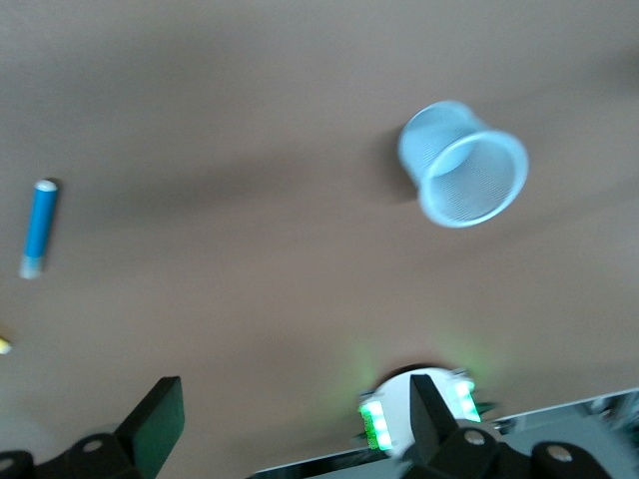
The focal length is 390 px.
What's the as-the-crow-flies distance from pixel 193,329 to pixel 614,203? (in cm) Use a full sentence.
Taking depth into account, pixel 193,329 and pixel 614,203 are 57.7 centimetres apart.
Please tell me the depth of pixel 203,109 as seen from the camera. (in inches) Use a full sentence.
The range from the camera to pixel 203,109 is 14.5 inches.
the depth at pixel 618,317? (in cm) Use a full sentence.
Relative to the camera, pixel 618,317 sits at a depth of 62.0 centimetres.
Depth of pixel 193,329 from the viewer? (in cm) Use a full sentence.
Relative to the camera, pixel 193,329 sits at a depth of 53.6 centimetres.
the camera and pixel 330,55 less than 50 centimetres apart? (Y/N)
Y
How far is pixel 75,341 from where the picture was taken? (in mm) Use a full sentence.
The z-distance from the camera to pixel 75,341 is 526 millimetres.
